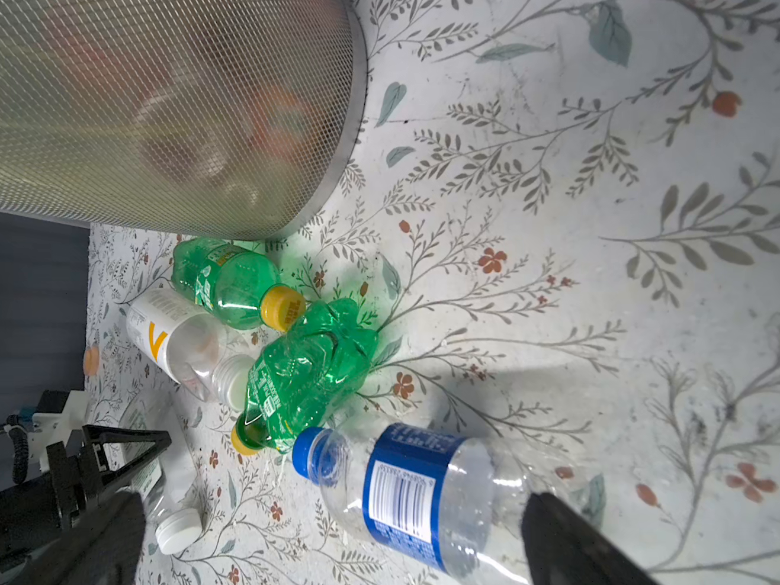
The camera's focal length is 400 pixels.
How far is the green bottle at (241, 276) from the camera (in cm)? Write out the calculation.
Actual size ≈ 5.6 cm
Edges: (215, 315), (257, 253)
Size in pixels = √((257 - 215)² + (315 - 253)²) = 75 px
Distance = focal length × actual size / size in pixels = 400 × 5.6 / 75 = 29.9 cm
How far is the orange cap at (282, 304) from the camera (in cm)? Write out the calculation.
Actual size ≈ 3.1 cm
Edges: (266, 324), (295, 290)
Size in pixels = √((295 - 266)² + (324 - 290)²) = 45 px
Distance = focal length × actual size / size in pixels = 400 × 3.1 / 45 = 27.6 cm
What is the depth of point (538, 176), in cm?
20.7
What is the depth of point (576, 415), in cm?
18.6
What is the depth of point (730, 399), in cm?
15.1
